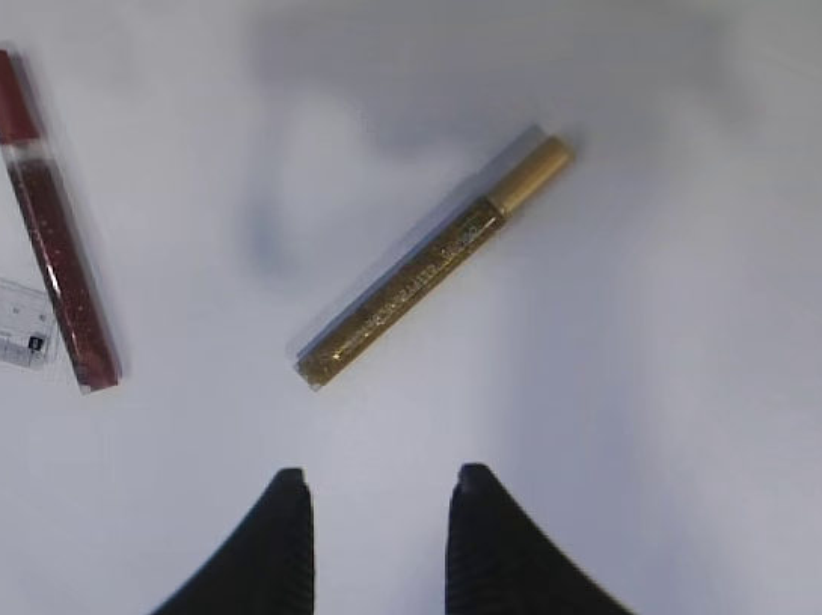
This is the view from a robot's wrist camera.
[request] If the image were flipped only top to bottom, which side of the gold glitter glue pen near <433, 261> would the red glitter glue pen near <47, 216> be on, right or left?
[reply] left
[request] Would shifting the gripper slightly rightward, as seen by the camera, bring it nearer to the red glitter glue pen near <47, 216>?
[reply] no
